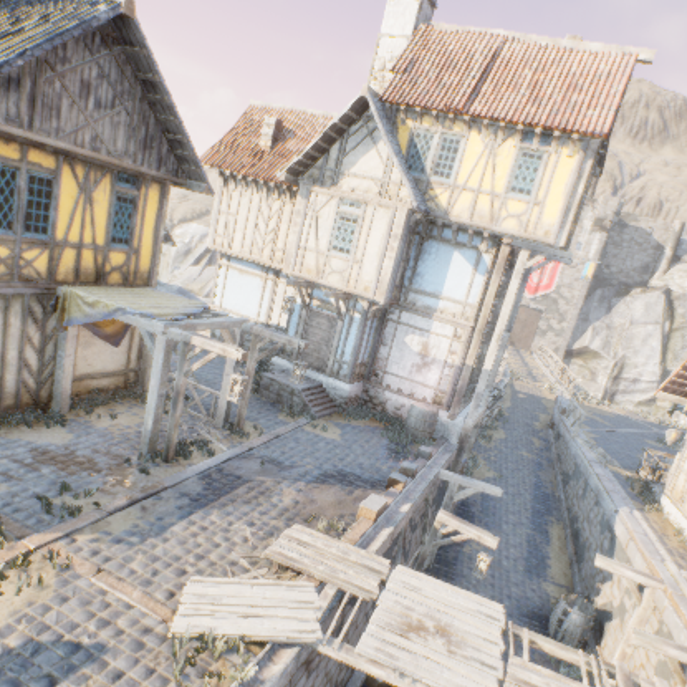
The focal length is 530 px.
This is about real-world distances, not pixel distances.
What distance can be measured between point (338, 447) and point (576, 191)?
10.0 metres

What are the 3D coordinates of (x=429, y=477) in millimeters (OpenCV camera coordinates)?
(2397, 3733, 14217)

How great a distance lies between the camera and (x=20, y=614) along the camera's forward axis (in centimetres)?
670

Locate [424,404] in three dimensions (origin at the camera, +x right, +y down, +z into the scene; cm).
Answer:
(276, 212, 1758)

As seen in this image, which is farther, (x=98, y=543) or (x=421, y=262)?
(x=421, y=262)

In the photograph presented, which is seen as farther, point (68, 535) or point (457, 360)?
point (457, 360)

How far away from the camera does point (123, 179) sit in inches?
523

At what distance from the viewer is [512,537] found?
712 inches

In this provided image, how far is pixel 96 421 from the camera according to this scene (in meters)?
13.0

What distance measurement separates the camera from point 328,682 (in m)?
9.15

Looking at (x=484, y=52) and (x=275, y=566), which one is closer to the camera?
(x=275, y=566)

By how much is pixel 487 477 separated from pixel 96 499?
16134 mm

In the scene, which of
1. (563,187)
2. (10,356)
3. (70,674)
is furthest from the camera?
(563,187)

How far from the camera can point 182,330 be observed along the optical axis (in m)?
11.7

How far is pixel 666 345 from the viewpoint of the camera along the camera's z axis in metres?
45.6

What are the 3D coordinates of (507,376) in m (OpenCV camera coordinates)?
(10.41, 2.21, 33.04)

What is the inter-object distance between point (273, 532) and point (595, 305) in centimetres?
4789

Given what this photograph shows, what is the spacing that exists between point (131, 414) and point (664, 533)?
15.1 metres

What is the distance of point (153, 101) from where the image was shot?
1305 centimetres

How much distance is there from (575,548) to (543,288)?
115ft

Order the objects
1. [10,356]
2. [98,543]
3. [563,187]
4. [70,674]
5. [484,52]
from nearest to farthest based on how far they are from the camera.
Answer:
[70,674] → [98,543] → [10,356] → [563,187] → [484,52]

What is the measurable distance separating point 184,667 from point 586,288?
161 ft

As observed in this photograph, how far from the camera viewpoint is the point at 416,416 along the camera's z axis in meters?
16.9
